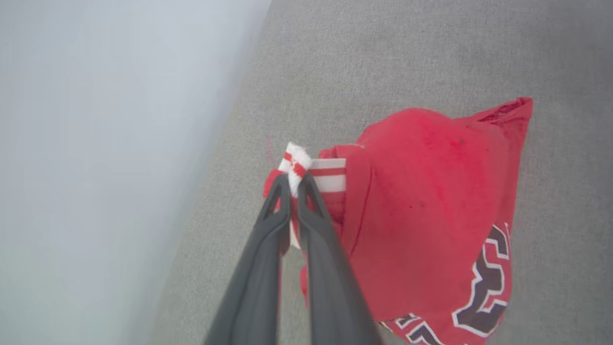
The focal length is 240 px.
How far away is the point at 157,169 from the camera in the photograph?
1.556 feet

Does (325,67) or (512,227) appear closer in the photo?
(512,227)

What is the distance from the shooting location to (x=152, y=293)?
1.576 ft

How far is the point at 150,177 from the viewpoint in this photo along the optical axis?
0.47 metres

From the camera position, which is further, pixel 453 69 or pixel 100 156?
pixel 100 156

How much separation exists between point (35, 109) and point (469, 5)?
0.59 m

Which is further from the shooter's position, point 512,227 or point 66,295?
point 66,295

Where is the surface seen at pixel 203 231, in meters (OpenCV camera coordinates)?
(-0.149, 0.085, 0.352)

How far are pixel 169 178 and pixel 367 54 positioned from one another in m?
0.44

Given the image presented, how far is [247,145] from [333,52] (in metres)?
0.19

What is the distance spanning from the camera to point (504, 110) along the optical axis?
22.8 cm

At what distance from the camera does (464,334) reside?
16.1cm

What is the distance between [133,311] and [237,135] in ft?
1.42

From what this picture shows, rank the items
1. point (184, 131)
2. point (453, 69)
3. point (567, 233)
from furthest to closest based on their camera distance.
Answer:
1. point (184, 131)
2. point (453, 69)
3. point (567, 233)

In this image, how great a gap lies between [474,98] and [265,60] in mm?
320

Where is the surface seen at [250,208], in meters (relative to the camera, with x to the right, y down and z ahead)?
(-0.074, 0.047, 0.324)

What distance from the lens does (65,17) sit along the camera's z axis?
0.31m

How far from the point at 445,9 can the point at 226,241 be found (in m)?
0.42

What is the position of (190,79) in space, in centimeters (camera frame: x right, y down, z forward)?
(-24.3, -19.5, 49.8)

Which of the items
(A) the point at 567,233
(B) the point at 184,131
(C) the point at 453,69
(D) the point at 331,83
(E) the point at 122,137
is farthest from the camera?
(B) the point at 184,131

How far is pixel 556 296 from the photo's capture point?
7.94 inches

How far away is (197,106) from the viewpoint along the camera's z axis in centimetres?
52.3

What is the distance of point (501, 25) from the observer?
10.83 inches
